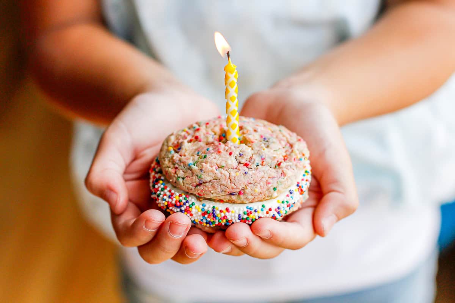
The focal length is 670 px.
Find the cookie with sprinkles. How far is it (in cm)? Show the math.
Position in the image: (231, 174)
Opposite edges: (151, 178), (311, 168)
Size in pixels = sqrt((311 - 151)^2 + (178 - 168)^2) = 160 px
Real size ≈ 8.0 cm
Depth = focal length * real size / size in pixels = 670 * 8.0 / 160 = 33.5 cm
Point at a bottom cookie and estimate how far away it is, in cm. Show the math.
Position in the image: (225, 211)
Opposite edges: (152, 197), (304, 201)
Size in pixels = sqrt((304 - 152)^2 + (201 - 197)^2) = 152 px
Real size ≈ 7.5 cm
Depth = focal length * real size / size in pixels = 670 * 7.5 / 152 = 33.1 cm
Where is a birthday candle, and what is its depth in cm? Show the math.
Position in the image: (229, 90)
Opposite edges: (220, 33), (236, 142)
Size in pixels = sqrt((236 - 220)^2 + (142 - 33)^2) = 110 px
Real size ≈ 5.4 cm
Depth = focal length * real size / size in pixels = 670 * 5.4 / 110 = 32.9 cm
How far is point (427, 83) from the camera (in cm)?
40.9
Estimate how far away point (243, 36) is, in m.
0.434
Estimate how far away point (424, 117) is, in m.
0.437
